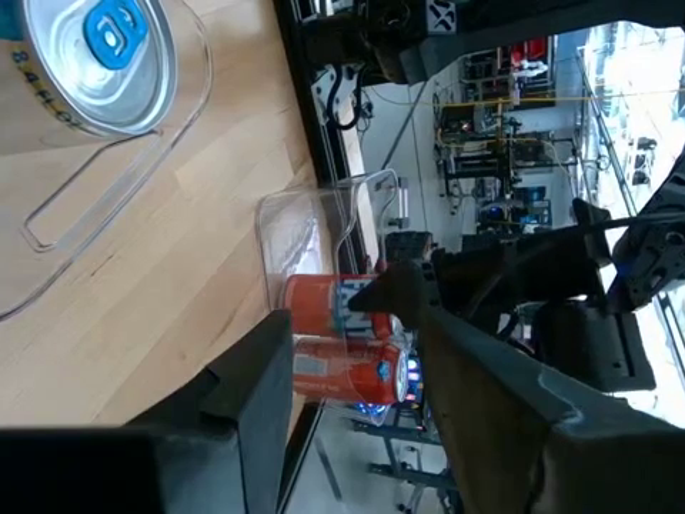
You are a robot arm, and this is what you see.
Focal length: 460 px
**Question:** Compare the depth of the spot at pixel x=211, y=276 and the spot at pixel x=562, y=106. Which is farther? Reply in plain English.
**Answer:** The spot at pixel x=562, y=106, by depth.

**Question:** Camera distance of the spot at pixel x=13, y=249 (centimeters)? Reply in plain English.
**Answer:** The spot at pixel x=13, y=249 sits about 23 cm away.

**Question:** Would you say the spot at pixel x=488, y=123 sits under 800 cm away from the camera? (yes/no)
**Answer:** yes

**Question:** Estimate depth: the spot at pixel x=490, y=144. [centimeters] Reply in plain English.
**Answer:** It's roughly 431 cm from the lens.

